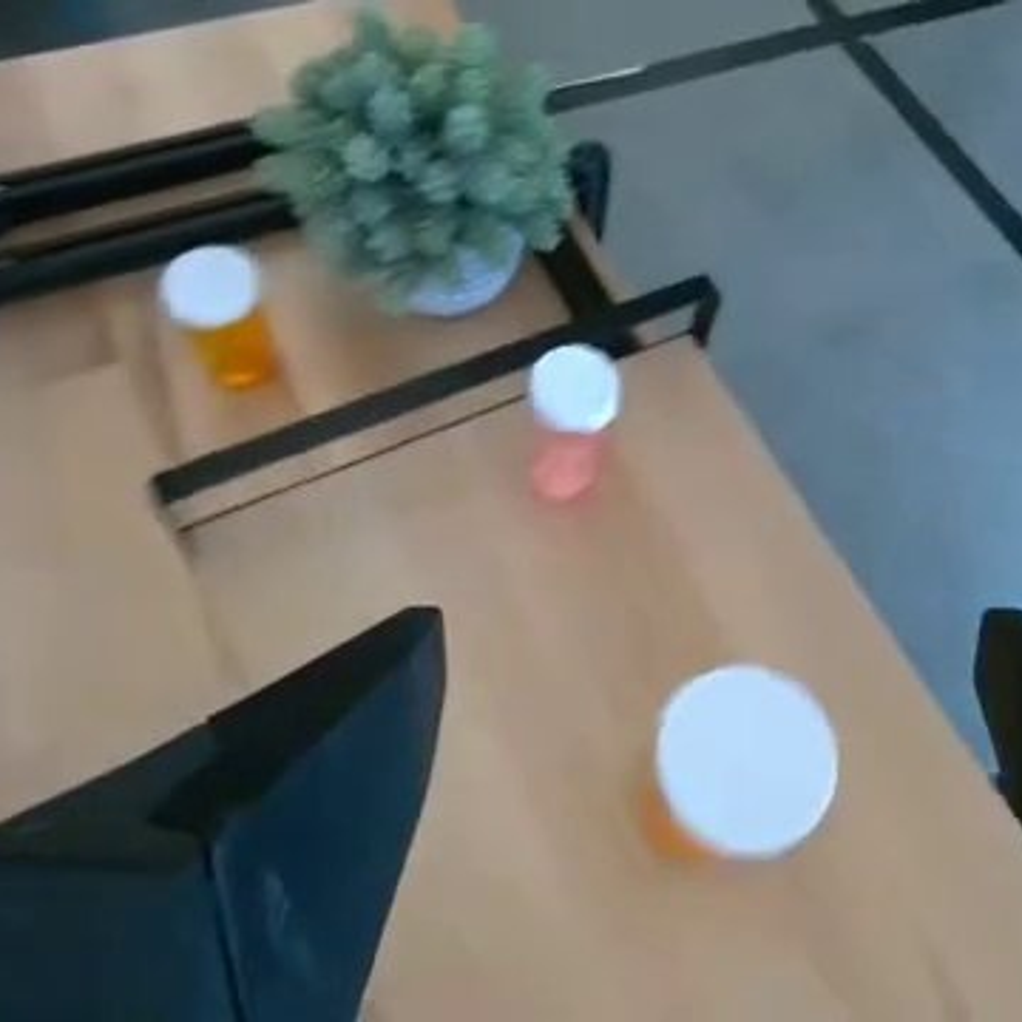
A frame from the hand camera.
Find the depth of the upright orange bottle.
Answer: 22.5 centimetres.
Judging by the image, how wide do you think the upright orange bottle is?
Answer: 4.5 centimetres.
